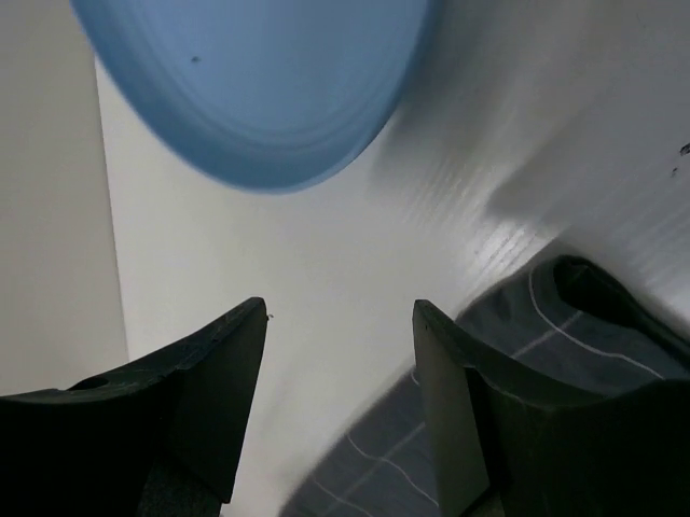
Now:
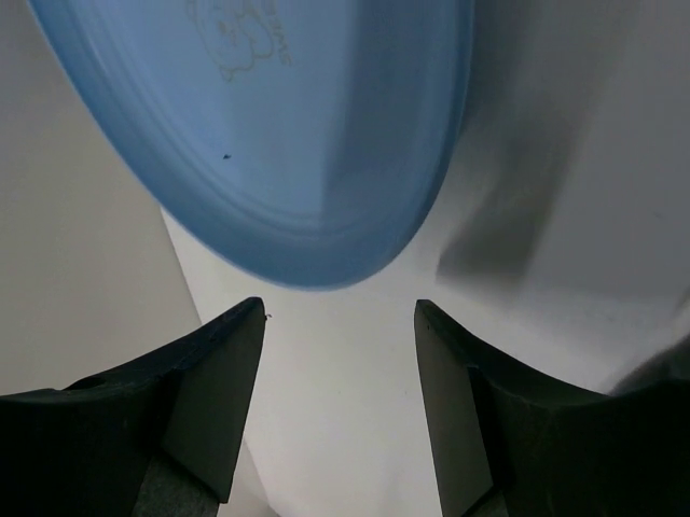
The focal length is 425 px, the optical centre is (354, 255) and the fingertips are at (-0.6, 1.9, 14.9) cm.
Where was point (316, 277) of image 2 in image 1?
[263, 181]
